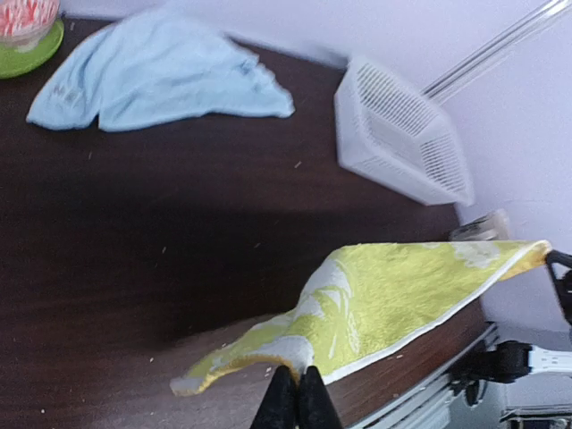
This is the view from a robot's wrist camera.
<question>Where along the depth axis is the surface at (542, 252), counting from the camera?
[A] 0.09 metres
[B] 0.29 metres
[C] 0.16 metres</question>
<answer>B</answer>
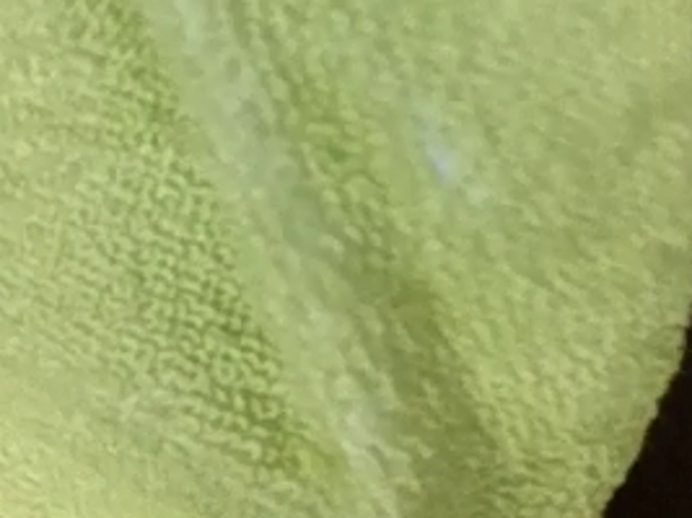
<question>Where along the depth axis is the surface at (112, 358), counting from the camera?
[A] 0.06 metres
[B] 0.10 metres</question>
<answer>B</answer>
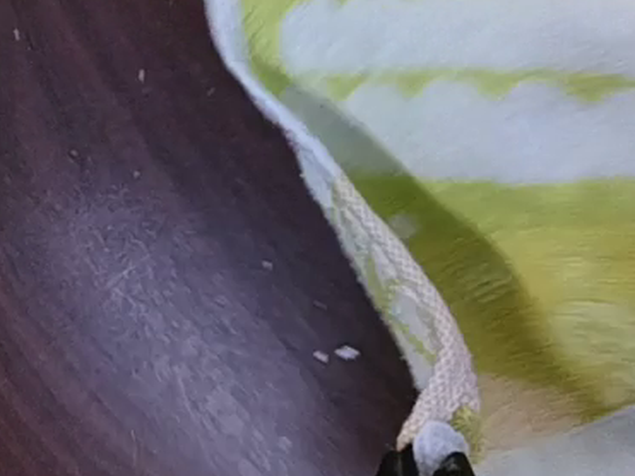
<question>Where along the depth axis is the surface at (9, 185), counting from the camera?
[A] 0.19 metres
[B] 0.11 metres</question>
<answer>A</answer>
